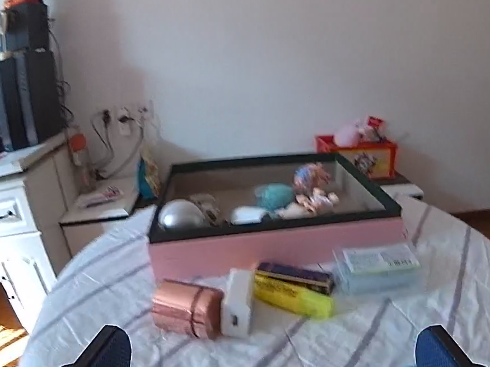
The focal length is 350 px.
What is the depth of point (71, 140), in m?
1.263
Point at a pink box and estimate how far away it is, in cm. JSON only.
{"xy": [367, 217], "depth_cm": 36.4}
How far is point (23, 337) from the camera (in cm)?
115.5
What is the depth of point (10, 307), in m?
1.306
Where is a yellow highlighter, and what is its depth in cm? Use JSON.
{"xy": [295, 299], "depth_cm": 31.2}
